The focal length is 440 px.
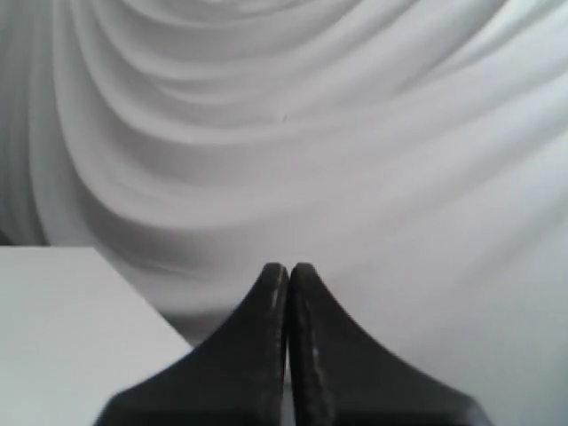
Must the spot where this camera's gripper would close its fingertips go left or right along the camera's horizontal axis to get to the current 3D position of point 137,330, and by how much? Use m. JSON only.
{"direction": "left", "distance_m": 0.276}

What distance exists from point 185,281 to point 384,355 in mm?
979

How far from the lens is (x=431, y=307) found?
86.1 centimetres

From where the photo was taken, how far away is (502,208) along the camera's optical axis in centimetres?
81.8

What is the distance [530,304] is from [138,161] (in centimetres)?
87.6

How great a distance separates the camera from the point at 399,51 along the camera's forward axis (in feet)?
3.04

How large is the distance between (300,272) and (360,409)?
57mm

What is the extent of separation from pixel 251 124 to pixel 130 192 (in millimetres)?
344

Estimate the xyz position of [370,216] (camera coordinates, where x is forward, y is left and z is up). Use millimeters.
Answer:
(914, -182, -44)

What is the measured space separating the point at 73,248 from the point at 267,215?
0.47 m

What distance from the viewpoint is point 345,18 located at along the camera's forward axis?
0.91m

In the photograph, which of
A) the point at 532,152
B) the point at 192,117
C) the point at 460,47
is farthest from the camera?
the point at 192,117

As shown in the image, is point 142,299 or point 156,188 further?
point 156,188

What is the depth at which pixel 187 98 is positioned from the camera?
3.342 feet

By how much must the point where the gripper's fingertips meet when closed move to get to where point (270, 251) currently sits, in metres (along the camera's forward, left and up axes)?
(0.843, 0.030, -0.091)

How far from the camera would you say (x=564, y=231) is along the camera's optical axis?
0.75m

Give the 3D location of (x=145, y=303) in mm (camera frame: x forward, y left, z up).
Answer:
(927, 292, -227)

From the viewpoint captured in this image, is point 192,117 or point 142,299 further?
point 192,117

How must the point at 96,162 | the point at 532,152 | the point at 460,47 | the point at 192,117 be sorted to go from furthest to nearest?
the point at 96,162
the point at 192,117
the point at 460,47
the point at 532,152

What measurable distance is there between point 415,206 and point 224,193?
16.28 inches

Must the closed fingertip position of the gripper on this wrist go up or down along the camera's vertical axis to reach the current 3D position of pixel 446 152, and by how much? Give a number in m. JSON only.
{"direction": "up", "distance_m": 0.120}

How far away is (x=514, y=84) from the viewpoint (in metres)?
0.84

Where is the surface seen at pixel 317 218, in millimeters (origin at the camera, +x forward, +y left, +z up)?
(946, -74, -51)

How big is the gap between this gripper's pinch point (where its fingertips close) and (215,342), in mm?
48

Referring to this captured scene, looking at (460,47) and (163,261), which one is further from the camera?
(163,261)

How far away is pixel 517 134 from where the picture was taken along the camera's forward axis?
2.700 ft

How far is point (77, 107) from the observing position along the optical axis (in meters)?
1.15
